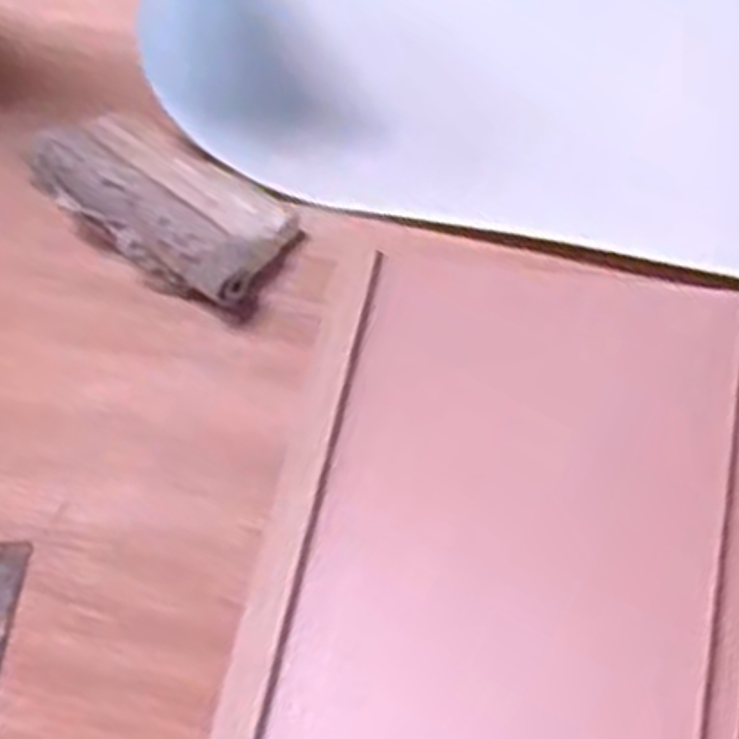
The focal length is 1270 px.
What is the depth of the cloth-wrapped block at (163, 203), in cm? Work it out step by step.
Endpoints: (38, 133), (272, 274)
Physical size ≈ 18.2 cm
Apparent size = sqrt((272 - 38)^2 + (274 - 133)^2) = 273 px
Distance from the camera = focal length * physical size / apparent size = 1270 * 18.2 / 273 = 84.7 cm
